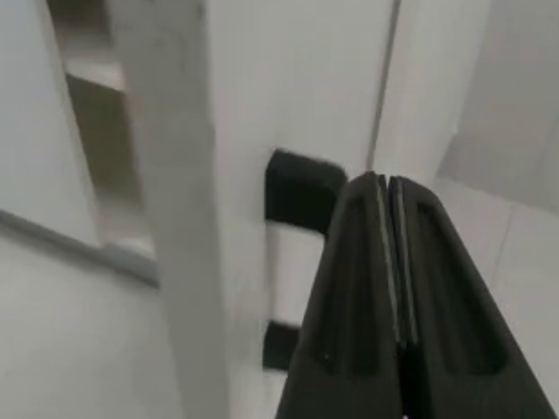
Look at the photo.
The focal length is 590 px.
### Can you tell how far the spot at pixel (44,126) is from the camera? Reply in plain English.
Roughly 0.795 m from the viewpoint.

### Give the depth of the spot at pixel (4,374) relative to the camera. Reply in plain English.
The spot at pixel (4,374) sits about 0.893 m away.

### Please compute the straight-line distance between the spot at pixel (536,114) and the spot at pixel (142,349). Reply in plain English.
Best guess: 0.810 m.

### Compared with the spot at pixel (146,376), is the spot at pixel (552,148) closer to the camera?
no

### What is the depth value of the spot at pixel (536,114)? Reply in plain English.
Looks like 1.064 m.

